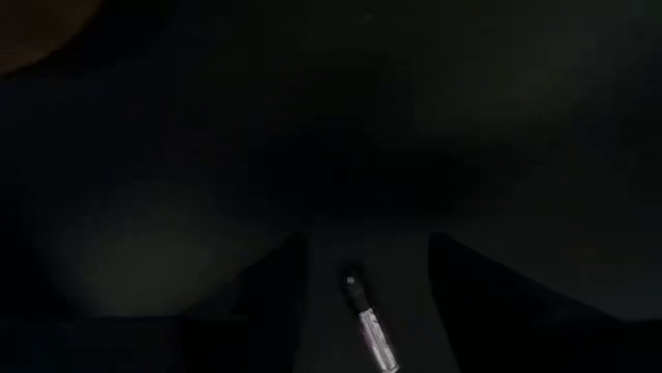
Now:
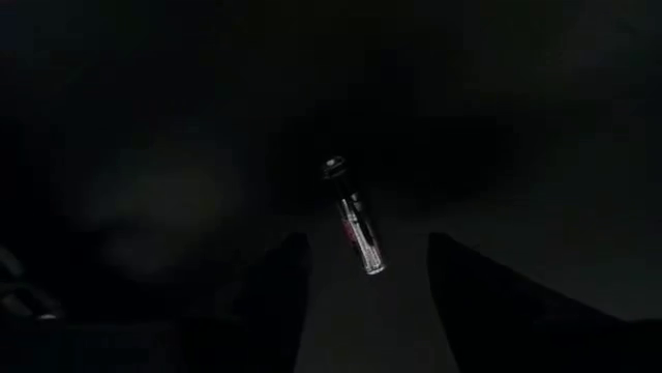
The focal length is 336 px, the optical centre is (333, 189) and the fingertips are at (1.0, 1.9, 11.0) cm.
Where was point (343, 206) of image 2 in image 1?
[361, 321]
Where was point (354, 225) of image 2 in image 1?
[371, 328]
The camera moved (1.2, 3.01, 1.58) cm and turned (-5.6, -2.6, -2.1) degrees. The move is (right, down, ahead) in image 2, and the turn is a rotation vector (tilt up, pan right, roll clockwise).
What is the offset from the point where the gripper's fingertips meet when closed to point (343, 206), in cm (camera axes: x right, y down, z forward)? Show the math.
Same point in image 1: (361, 321)
Lens distortion: small
Corrected for the turn = (361, 321) rotated by (5.6, 2.6, 2.1) degrees = (371, 286)
Shift in y = 286 − 206 = 80 px
Pixels from centre = 286 − 189 = 97 px
Depth = (focal length × move down − pixels from centre × move ahead) ÷ shift = (336 × 3.01 − 97 × 1.58) ÷ 80 = (1011.36 − 153.26) ÷ 80 = 858.1 ÷ 80 = 10.7 cm
Right of the camera = (x − centre x) × depth ÷ focal length = (343 − 333) × 10.7 ÷ 336 = 0.3 cm
Down from the camera = (y − centre y) × depth ÷ focal length = (206 − 189) × 10.7 ÷ 336 = 0.5 cm
From the fingertips = (right, down, depth) − fingertips = (0.3, 0.5, 10.7) − (1.0, 1.9, 11.0) = (-0.7, -1.4, -0.3) cm
Would the fingertips close on that exact spot? maybe
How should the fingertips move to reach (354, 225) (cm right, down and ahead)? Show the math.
Same point in image 1: (371, 328)
Lens distortion: small
Corrected for the turn = (371, 328) rotated by (5.6, 2.6, 2.1) degrees = (381, 293)
Shift in y = 293 − 225 = 68 px
Pixels from centre = 293 − 189 = 104 px
Depth = (focal length × move down − pixels from centre × move ahead) ÷ shift = (336 × 3.01 − 104 × 1.58) ÷ 68 = (1011.36 − 164.32) ÷ 68 = 847.04 ÷ 68 = 12.5 cm
Right of the camera = (x − centre x) × depth ÷ focal length = (354 − 333) × 12.5 ÷ 336 = 0.8 cm
Down from the camera = (y − centre y) × depth ÷ focal length = (225 − 189) × 12.5 ÷ 336 = 1.3 cm
From the fingertips = (right, down, depth) − fingertips = (0.8, 1.3, 12.5) − (1.0, 1.9, 11.0) = (-0.2, -0.6, 1.5) cm
Would the fingertips close on that exact spot? no
